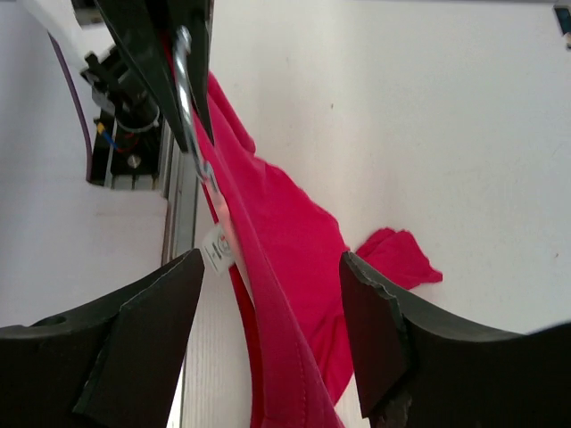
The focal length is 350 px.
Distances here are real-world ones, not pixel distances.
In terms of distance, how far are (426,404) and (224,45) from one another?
657 mm

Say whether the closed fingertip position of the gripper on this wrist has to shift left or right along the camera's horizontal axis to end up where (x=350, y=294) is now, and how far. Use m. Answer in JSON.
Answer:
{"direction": "right", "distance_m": 0.030}

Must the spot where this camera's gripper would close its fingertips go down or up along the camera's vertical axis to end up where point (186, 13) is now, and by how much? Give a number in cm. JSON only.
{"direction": "up", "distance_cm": 11.7}

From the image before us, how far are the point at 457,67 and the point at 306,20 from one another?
0.287 metres

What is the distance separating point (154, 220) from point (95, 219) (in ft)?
0.279

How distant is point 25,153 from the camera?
0.526 meters

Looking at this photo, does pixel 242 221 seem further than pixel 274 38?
No

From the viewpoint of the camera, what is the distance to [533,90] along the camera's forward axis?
0.615m

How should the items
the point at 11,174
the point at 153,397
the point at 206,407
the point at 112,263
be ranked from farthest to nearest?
the point at 11,174 > the point at 112,263 > the point at 206,407 > the point at 153,397

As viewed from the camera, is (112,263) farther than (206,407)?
Yes

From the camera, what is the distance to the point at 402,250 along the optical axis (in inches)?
18.90

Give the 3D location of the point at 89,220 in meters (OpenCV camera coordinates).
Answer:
(-0.280, 0.002, 0.495)

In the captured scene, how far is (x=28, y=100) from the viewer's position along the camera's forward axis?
21.94 inches

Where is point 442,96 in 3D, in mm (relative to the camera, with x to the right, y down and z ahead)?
(272, -212, 601)

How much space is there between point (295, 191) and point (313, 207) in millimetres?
35

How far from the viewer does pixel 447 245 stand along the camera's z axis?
20.13 inches

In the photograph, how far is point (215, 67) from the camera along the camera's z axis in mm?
596

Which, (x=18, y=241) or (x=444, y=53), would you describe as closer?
(x=18, y=241)

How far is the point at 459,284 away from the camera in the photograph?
492 millimetres

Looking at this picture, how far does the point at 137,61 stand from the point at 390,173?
0.441 meters

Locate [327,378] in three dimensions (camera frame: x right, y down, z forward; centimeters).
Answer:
(5.3, 20.2, 44.0)

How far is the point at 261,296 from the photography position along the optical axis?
15.5 cm

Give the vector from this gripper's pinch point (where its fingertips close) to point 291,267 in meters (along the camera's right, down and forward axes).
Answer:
(0.014, 0.048, 0.317)

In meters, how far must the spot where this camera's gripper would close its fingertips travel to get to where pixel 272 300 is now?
0.020

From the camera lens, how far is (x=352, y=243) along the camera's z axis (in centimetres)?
50.5

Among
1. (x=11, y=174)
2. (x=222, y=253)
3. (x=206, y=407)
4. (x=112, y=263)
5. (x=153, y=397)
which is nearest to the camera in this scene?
(x=153, y=397)

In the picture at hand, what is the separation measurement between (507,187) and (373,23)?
381 millimetres
